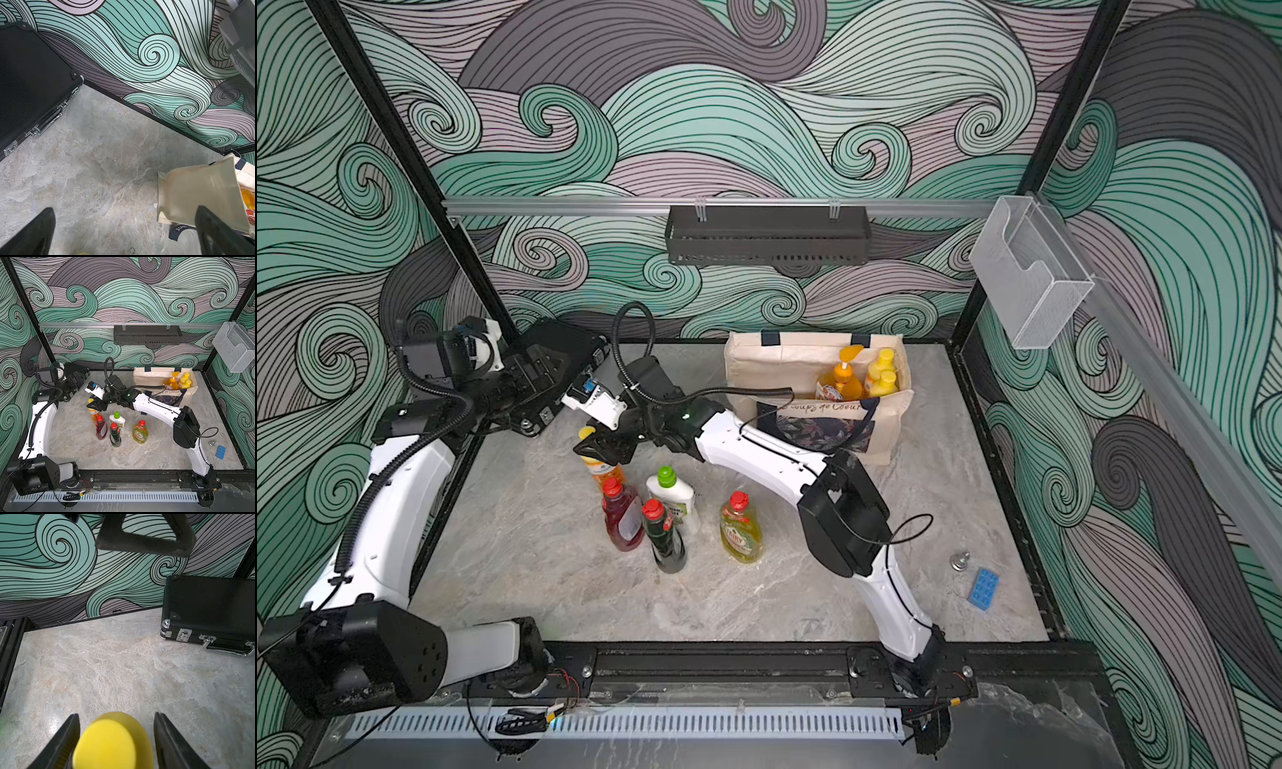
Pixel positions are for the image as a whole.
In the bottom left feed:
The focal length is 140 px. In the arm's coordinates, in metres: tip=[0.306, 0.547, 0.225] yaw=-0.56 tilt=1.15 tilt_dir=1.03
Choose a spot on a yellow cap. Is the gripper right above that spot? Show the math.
Yellow cap: pixel (113, 741)
Spot straight below the gripper: (115, 721)
Gap right in the image ≈ 0.001 m
Gap up in the image ≈ -0.013 m
Image right, in the arm's axes = (cos(yaw), sin(yaw)) = (cos(-0.56), sin(-0.56)) = (0.847, -0.531)
Image up, in the arm's axes = (-sin(yaw), cos(yaw)) = (0.531, 0.847)
Move = gap right × image right + gap up × image up = 0.001 × (0.847, -0.531) + (-0.013) × (0.531, 0.847) = (-0.006, -0.012) m
Goal = tip + move = (0.306, 0.547) + (-0.006, -0.012) = (0.300, 0.535) m
Distance to move = √((-0.006)² + (-0.012)²) = 0.013 m
Lined up (within 0.02 m)? 0.013 < 0.02, so yes
